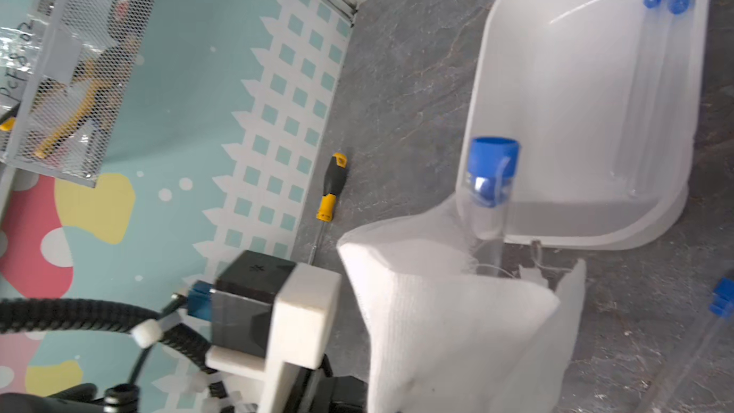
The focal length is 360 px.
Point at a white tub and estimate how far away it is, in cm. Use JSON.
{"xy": [559, 50], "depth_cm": 35.3}
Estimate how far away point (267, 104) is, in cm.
71.2
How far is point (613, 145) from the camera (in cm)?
29.7
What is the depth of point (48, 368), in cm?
54.7
